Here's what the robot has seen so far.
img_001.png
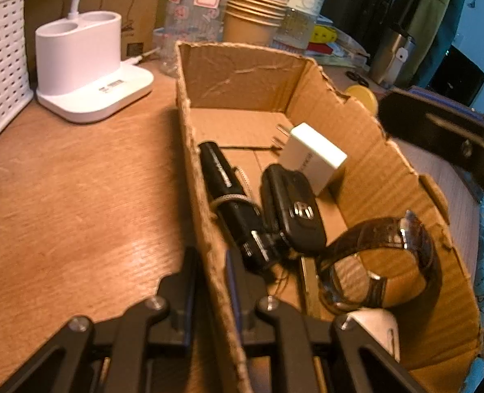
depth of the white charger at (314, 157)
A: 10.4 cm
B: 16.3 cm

B

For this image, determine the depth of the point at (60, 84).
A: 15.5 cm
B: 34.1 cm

A

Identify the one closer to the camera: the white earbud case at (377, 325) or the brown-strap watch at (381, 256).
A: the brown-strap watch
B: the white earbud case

B

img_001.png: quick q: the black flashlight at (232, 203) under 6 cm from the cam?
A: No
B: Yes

A

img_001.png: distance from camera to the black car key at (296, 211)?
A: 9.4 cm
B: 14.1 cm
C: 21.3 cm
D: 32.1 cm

B

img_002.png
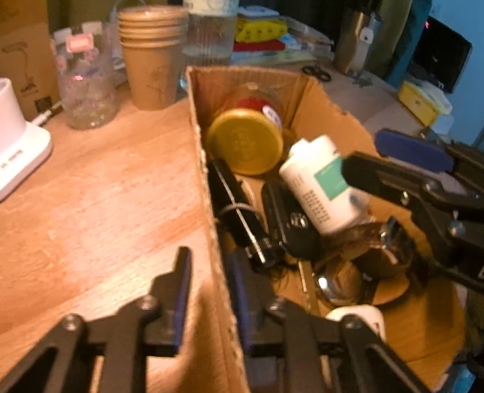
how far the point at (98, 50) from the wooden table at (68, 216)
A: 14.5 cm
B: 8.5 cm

A

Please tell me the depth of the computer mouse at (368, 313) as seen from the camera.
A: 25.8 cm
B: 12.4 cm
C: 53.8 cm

B

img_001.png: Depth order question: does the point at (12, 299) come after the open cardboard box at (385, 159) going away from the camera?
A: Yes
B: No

B

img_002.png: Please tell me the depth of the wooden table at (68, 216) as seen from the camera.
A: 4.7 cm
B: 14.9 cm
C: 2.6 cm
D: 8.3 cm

B

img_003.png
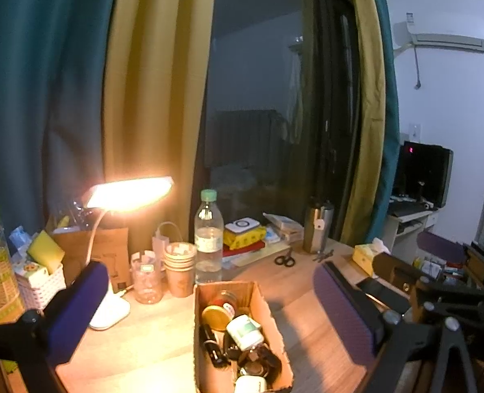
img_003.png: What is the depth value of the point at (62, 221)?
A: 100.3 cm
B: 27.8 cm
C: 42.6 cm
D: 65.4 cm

C

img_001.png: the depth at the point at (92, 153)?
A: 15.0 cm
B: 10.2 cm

A

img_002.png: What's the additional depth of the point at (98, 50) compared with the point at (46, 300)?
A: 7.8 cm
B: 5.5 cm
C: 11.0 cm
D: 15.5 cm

B

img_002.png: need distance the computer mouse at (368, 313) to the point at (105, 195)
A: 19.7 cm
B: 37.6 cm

A

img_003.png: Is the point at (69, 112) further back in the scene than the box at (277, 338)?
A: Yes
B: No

A

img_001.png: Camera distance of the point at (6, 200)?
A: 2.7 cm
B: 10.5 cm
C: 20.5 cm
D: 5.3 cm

B

